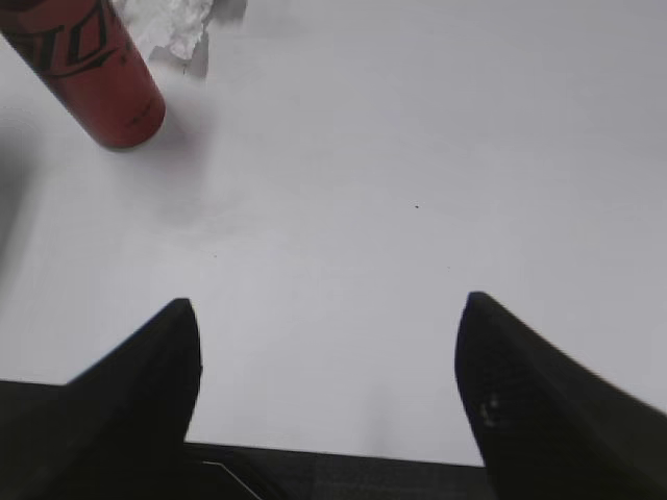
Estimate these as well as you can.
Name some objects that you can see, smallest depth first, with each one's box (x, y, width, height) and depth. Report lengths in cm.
red cylindrical can: [0, 0, 165, 148]; 26.0 cm
crumpled white tissue: [113, 0, 101, 60]; 36.1 cm

